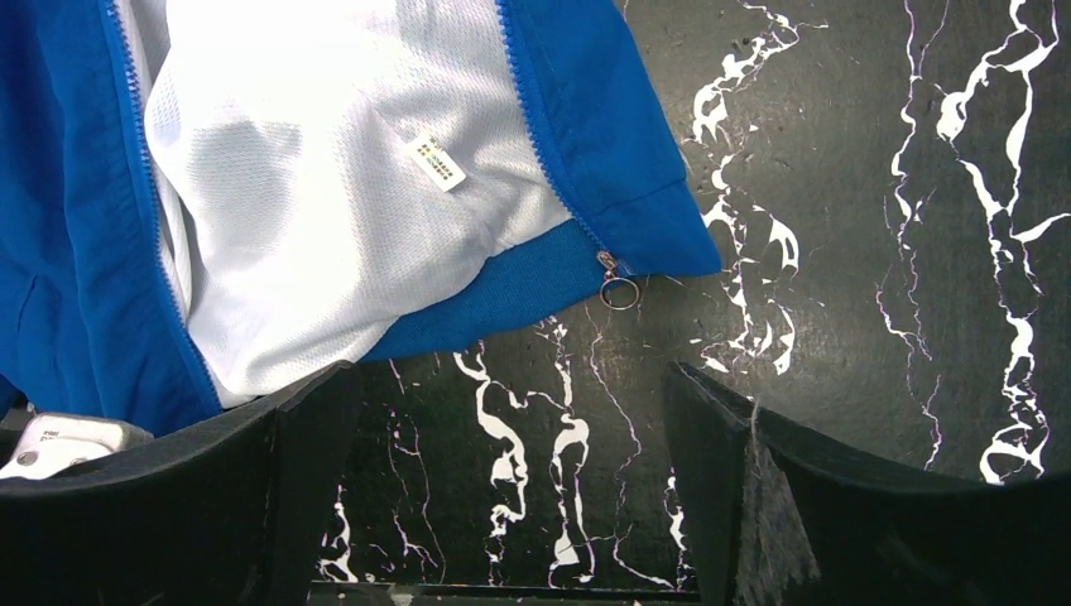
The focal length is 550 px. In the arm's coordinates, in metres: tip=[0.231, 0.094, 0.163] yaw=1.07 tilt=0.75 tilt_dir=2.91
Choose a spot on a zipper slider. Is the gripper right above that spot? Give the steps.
Zipper slider: pixel (611, 280)
Spot straight below the gripper: (587, 299)
Gap right in the picture ≈ 0.013 m
Gap up in the picture ≈ 0.010 m
Picture right, in the arm's axes = (cos(yaw), sin(yaw)) = (cos(1.07), sin(1.07)) = (0.480, 0.877)
Picture up, in the arm's axes = (-sin(yaw), cos(yaw)) = (-0.877, 0.480)
Move = gap right × picture right + gap up × picture up = 0.013 × (0.480, 0.877) + 0.010 × (-0.877, 0.480) = (-0.003, 0.016) m
Target = tip + move = (0.231, 0.094) + (-0.003, 0.016) = (0.228, 0.110) m
Length of the move = √((-0.003)² + 0.016²) = 0.016 m
Lined up (within 0.02 m)? 0.016 < 0.02, so yes
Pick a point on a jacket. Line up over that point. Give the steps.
Jacket: pixel (321, 182)
Spot straight below the gripper: (587, 299)
Gap right in the picture ≈ -0.099 m
Gap up in the picture ≈ 0.058 m
Picture right, in the arm's axes = (cos(yaw), sin(yaw)) = (cos(1.07), sin(1.07)) = (0.480, 0.877)
Picture up, in the arm's axes = (-sin(yaw), cos(yaw)) = (-0.877, 0.480)
Move = gap right × picture right + gap up × picture up = -0.099 × (0.480, 0.877) + 0.058 × (-0.877, 0.480) = (-0.098, -0.059) m
Target = tip + move = (0.231, 0.094) + (-0.098, -0.059) = (0.133, 0.035) m
Length of the move = √((-0.098)² + (-0.059)²) = 0.114 m
Lined up already (within 0.02 m)? 0.114 ≥ 0.02, so no
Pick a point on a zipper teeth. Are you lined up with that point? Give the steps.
Zipper teeth: pixel (162, 270)
Spot straight below the gripper: (587, 299)
Gap right in the picture ≈ -0.227 m
Gap up in the picture ≈ 0.017 m
Picture right, in the arm's axes = (cos(yaw), sin(yaw)) = (cos(1.07), sin(1.07)) = (0.480, 0.877)
Picture up, in the arm's axes = (-sin(yaw), cos(yaw)) = (-0.877, 0.480)
Move = gap right × picture right + gap up × picture up = -0.227 × (0.480, 0.877) + 0.017 × (-0.877, 0.480) = (-0.124, -0.191) m
Target = tip + move = (0.231, 0.094) + (-0.124, -0.191) = (0.107, -0.097) m
Length of the move = √((-0.124)² + (-0.191)²) = 0.228 m
Lined up (within 0.02 m)? 0.228 ≥ 0.02, so no
